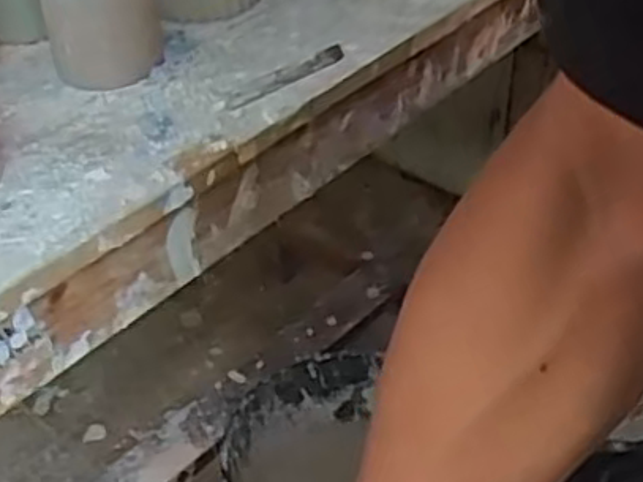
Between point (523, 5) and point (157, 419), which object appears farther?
point (157, 419)

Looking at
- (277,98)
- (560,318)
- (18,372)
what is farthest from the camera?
(277,98)

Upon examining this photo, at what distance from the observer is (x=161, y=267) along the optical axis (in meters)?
0.57

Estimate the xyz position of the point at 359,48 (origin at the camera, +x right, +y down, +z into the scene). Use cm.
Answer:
(2.7, -13.6, 64.7)

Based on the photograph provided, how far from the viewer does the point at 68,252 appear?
48.5 centimetres

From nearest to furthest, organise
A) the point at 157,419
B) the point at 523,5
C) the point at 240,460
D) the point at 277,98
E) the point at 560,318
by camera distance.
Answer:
1. the point at 560,318
2. the point at 277,98
3. the point at 523,5
4. the point at 240,460
5. the point at 157,419

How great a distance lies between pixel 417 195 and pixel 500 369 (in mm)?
1444

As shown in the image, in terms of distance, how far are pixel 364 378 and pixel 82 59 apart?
626 millimetres

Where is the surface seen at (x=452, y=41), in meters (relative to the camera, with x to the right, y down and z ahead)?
(0.105, -0.160, 0.740)

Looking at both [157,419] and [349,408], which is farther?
[157,419]

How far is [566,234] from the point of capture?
0.977 feet

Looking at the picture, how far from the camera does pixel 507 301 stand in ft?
1.00

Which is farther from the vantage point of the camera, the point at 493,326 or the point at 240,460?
the point at 240,460

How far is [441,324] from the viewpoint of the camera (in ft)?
1.03

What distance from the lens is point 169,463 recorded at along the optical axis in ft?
3.64

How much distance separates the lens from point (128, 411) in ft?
4.50

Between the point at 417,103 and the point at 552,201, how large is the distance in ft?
1.48

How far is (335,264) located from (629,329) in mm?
1334

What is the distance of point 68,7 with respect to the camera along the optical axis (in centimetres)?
57.8

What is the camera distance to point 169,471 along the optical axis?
3.609 feet

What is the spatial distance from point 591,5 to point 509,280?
10.2 cm

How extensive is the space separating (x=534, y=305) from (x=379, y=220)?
4.563 feet

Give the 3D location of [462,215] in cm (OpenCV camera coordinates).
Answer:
(5.0, -0.9, 32.4)
